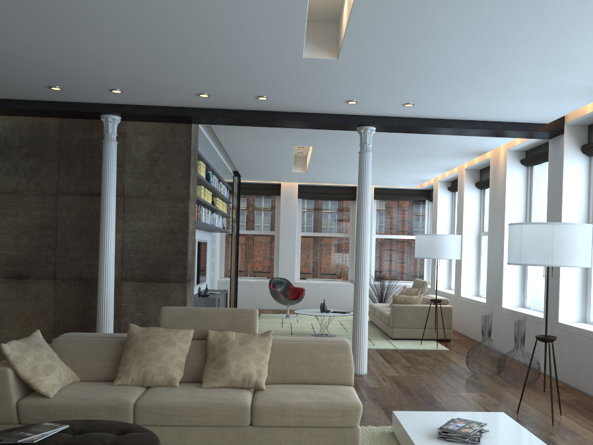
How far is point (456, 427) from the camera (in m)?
4.032
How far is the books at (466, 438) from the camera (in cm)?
402.4
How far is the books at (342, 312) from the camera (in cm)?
977.1
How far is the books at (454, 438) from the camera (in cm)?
403.7
